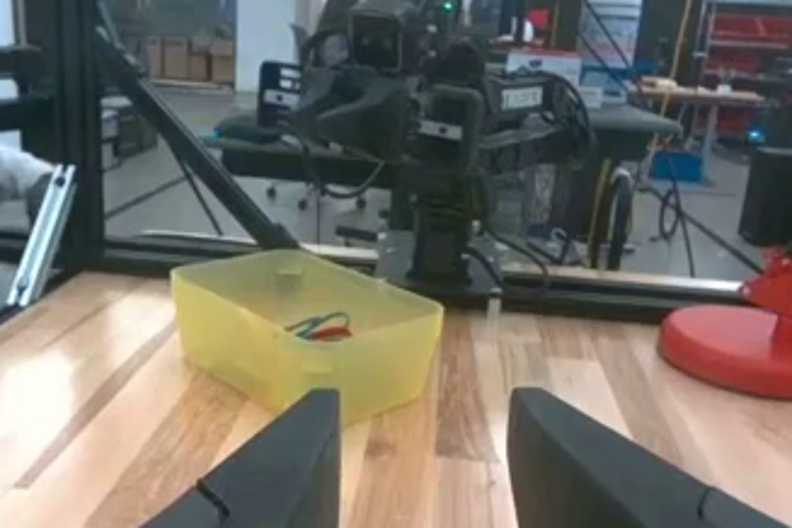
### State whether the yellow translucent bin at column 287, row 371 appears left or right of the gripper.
left

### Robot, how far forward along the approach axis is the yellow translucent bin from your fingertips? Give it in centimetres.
36.0

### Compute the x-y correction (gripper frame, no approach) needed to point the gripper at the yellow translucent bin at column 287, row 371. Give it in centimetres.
left by 5.4 / down by 17.6

